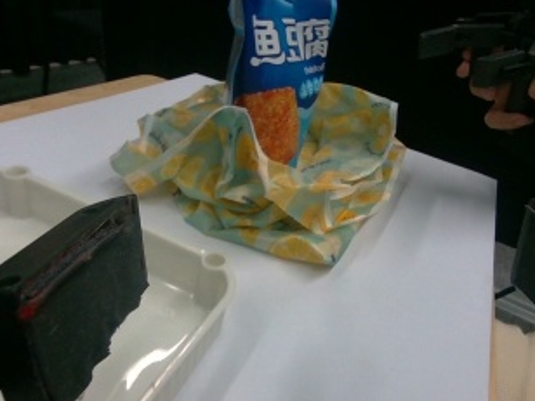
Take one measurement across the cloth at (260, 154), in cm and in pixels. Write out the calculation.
Actual size ≈ 25.0 cm
Edge pixels: (144, 118), (389, 194)
Size in the image = √((389 - 144)² + (194 - 118)²) = 257 px
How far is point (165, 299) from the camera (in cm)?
24.4
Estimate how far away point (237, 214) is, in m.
0.307
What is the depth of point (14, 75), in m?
2.041
